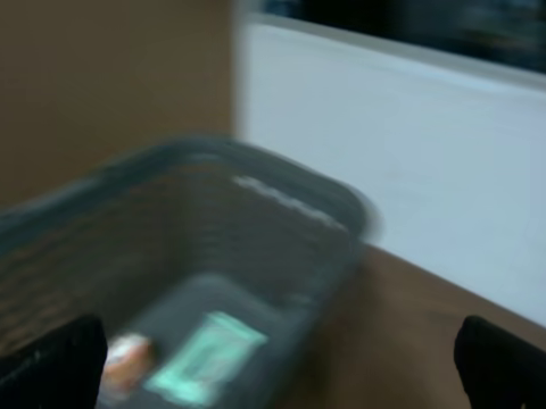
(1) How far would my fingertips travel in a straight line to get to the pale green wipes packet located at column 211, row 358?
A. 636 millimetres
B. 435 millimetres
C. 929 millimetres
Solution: B.
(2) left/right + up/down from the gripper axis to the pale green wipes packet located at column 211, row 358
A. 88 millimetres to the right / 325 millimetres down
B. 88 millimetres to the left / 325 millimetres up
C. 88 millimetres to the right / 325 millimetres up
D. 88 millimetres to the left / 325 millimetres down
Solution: D.
